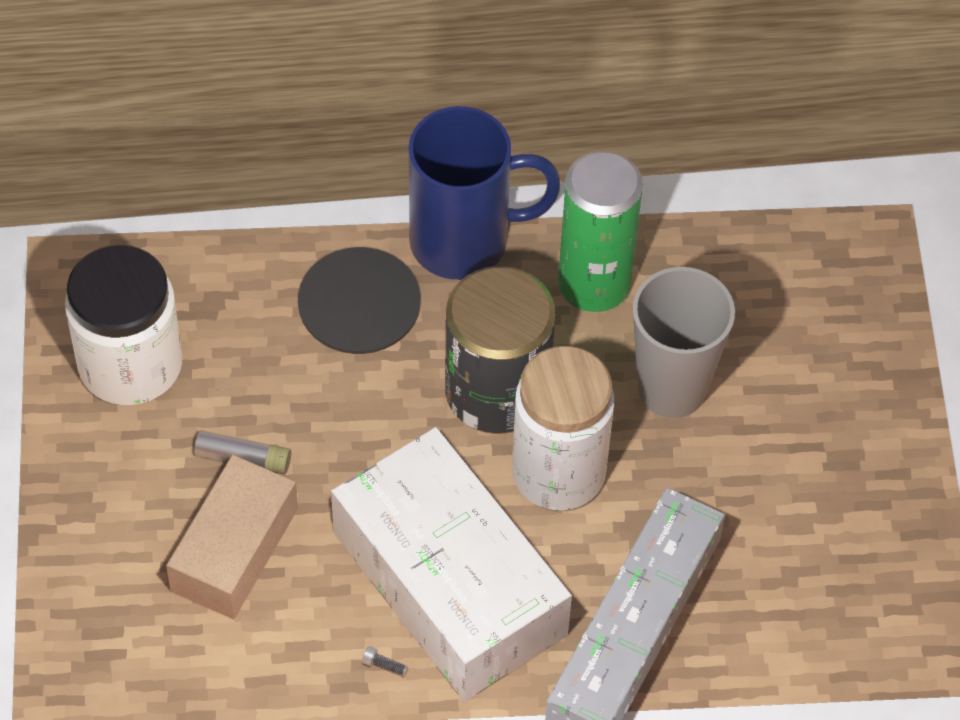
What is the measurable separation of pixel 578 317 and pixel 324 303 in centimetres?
18.3

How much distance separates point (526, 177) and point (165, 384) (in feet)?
3.083

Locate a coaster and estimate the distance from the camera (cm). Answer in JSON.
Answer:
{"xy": [359, 300], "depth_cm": 202.5}

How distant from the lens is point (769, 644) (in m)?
1.895

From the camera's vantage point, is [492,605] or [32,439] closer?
[492,605]

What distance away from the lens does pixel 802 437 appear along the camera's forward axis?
77.86 inches

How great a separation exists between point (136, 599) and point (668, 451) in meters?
0.383

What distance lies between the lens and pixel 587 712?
1.825 meters

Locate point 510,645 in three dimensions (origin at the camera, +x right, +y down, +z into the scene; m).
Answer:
(0.020, 0.187, 1.841)

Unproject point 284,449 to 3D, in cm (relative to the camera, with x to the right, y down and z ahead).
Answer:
(-13.5, 6.2, 194.6)

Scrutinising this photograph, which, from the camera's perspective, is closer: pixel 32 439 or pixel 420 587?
pixel 420 587

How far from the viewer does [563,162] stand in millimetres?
2862

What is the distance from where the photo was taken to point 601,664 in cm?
184.2

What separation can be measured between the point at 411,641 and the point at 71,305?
323 millimetres

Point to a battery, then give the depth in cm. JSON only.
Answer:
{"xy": [243, 450], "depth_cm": 194.4}

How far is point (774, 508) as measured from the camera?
194.8 centimetres

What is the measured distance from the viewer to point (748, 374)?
200.3 centimetres

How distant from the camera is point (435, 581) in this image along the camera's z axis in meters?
1.845
